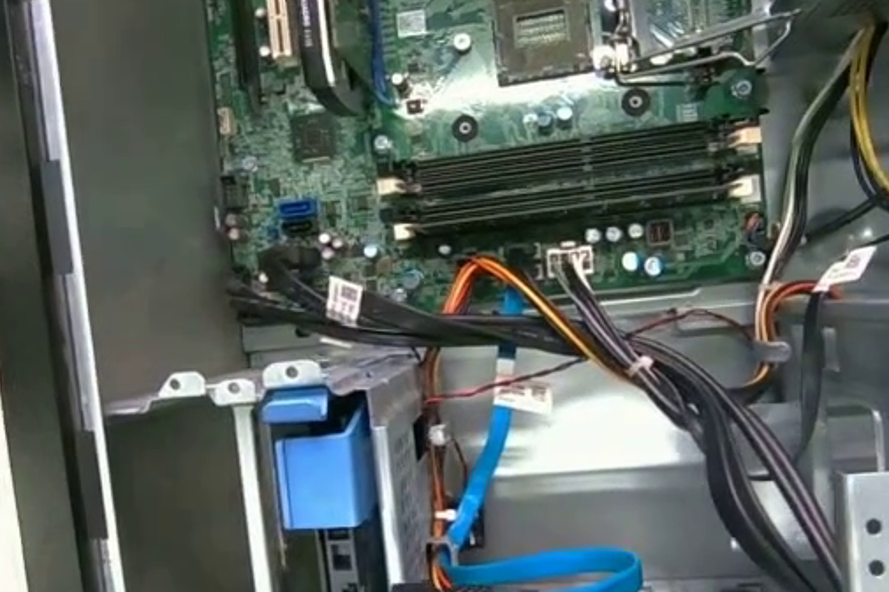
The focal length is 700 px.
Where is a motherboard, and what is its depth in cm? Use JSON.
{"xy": [430, 101], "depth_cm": 32.3}
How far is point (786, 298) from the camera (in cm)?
27.7
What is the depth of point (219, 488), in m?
0.314
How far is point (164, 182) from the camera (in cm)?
27.6
